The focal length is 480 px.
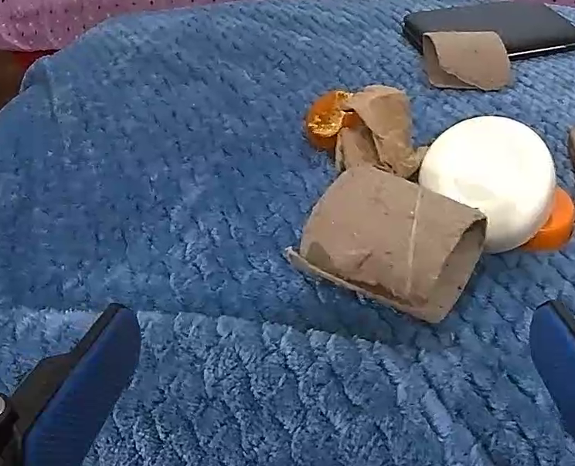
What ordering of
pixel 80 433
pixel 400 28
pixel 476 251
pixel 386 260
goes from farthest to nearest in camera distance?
pixel 400 28, pixel 476 251, pixel 386 260, pixel 80 433

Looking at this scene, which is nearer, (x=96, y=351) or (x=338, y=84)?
(x=96, y=351)

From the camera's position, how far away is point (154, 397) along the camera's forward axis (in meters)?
0.146

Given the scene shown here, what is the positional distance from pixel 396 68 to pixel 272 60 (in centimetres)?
9.5

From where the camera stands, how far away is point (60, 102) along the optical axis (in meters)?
0.319

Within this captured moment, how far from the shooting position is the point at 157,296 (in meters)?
0.187

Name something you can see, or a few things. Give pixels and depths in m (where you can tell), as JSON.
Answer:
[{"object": "black tablet", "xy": [495, 28]}, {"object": "white round lid", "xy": [491, 178], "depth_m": 0.183}, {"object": "blue blanket", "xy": [178, 163], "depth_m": 0.258}, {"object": "brown cardboard tube", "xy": [395, 244], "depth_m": 0.157}]

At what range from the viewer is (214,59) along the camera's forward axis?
1.188 ft

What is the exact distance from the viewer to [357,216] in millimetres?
168

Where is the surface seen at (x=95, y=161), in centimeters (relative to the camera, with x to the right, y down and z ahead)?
(-11.4, -4.0, 26.5)

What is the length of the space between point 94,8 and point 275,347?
1134 millimetres

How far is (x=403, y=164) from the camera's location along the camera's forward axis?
0.201 m

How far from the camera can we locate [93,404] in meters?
0.088

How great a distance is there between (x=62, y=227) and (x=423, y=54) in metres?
0.289

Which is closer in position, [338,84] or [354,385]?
[354,385]

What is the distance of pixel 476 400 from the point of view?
133 millimetres

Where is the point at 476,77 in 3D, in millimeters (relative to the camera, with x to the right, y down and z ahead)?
(128, -105, 295)
